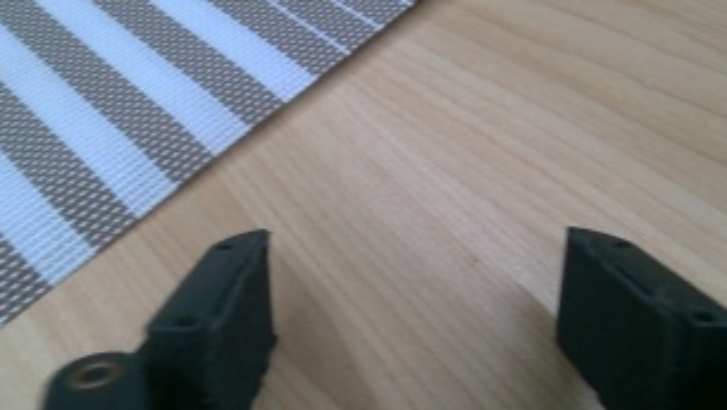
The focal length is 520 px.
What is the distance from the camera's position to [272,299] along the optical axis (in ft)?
0.36

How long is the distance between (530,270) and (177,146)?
90mm

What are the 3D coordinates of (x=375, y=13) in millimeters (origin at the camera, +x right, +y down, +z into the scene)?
(4, -57, 156)

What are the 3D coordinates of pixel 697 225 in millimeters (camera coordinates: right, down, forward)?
(77, 5, 118)

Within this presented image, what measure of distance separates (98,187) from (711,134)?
15.3 centimetres

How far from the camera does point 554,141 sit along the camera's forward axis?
13.1 centimetres

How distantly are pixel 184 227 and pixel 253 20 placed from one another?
0.226 ft

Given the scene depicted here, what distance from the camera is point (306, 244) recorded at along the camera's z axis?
0.385ft

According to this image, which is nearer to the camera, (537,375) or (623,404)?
(623,404)

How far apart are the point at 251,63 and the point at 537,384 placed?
0.357 feet

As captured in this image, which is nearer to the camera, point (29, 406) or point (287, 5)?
point (29, 406)

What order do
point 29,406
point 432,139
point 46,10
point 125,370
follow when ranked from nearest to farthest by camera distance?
point 125,370 → point 29,406 → point 432,139 → point 46,10

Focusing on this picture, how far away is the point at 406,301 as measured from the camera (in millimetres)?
110

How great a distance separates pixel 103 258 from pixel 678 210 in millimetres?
132

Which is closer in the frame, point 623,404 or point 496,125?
point 623,404

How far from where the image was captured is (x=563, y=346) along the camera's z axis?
0.10 metres

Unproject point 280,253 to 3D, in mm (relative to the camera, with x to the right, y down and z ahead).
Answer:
(-19, 11, 116)

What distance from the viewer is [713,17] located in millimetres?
155

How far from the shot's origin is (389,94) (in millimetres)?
140

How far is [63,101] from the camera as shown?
0.14 m

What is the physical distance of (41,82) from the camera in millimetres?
142

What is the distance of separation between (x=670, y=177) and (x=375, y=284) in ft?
0.25

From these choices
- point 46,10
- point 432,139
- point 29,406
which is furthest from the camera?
point 46,10
